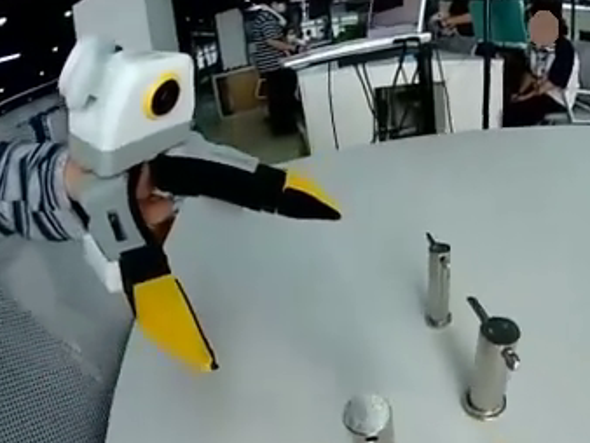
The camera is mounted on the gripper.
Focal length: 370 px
* **straight-line distance the pin located at [370, 442] to pixel [355, 7]:** 491 centimeters
* **point-to-point distance pixel [404, 306]–pixel [583, 220]:** 23 centimeters
* **depth at the pin located at [370, 442]:** 12 centimeters
* **pixel [404, 306] camera depth:** 26 centimeters
* **depth reading for pixel [117, 393]:** 25 centimeters
* **depth of pixel [580, 84]:** 184 centimeters
* **pixel [480, 276] or pixel [355, 7] in front:** Pixel [480, 276]
* **pixel [583, 220] z-depth:** 30 centimeters
